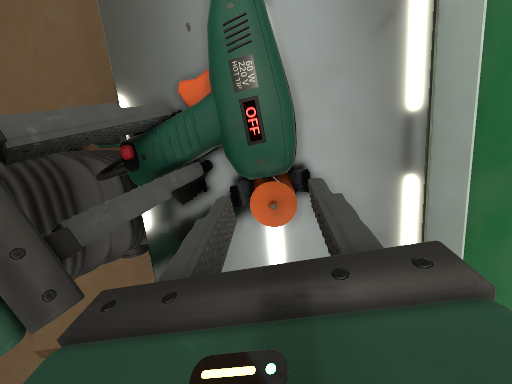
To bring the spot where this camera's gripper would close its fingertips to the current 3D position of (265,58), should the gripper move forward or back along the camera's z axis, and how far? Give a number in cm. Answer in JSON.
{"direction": "back", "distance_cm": 3.5}

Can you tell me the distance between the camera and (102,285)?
1090 millimetres

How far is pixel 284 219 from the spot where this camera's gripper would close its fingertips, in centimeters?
1.7

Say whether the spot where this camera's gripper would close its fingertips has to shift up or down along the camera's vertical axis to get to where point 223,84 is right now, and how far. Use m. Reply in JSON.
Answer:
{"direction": "up", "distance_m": 0.078}

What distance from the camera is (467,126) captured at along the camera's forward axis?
0.556 ft

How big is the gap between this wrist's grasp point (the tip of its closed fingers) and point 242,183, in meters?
0.037

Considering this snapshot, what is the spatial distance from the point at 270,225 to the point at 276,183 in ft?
0.110

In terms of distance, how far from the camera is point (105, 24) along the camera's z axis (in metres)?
0.189

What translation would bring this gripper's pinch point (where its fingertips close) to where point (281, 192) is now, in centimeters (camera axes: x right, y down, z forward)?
(0.7, -0.7, -0.8)

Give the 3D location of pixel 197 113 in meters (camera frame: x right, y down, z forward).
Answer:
(-0.041, -0.055, 0.166)

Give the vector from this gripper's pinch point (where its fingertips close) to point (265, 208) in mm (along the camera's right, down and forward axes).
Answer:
(-4, 5, -4)

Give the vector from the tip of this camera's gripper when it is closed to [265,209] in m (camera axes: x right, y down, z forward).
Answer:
(-0.004, 0.006, -0.004)

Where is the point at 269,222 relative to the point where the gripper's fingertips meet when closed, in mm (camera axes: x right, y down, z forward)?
(-1, 16, -2)

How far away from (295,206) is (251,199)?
0.110 feet

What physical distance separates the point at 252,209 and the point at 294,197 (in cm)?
3.3

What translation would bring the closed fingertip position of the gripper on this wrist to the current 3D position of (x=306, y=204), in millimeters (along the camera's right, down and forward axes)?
(33, 4, 24)

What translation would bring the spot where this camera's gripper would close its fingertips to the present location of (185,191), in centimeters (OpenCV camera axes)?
(-7.5, -0.8, 2.9)

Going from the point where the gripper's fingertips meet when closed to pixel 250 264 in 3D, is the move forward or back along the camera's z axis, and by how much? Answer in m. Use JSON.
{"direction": "forward", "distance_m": 0.040}

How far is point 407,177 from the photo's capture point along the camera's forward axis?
0.199 m

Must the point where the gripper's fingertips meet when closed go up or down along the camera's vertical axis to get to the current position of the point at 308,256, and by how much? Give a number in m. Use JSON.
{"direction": "down", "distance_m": 0.053}
